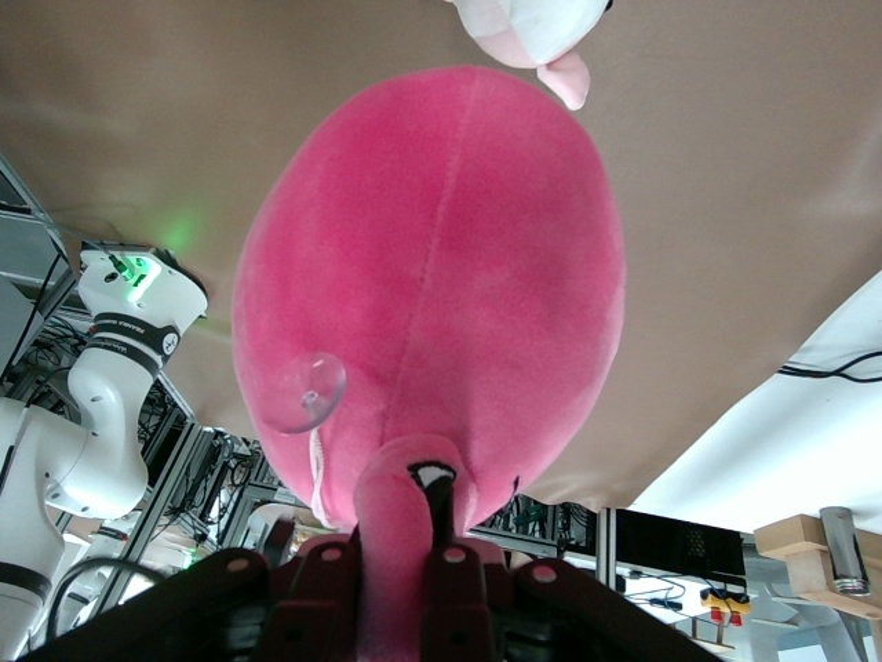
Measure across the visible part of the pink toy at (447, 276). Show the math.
Actual span ≈ 15.3 cm
Opposite edges: (295, 492), (564, 112)
Span in the image = √((564 - 295)² + (492 - 112)²) = 466 px
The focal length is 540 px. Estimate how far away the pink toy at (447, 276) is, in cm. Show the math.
Depth = focal length × actual span / span in the image = 540 × 15.3 / 466 = 17.7 cm
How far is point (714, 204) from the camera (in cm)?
61.5
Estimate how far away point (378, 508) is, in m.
0.120
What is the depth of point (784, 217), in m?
0.609
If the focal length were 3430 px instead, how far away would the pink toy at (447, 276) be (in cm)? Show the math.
Depth = focal length × actual span / span in the image = 3430 × 15.3 / 466 = 112.6 cm
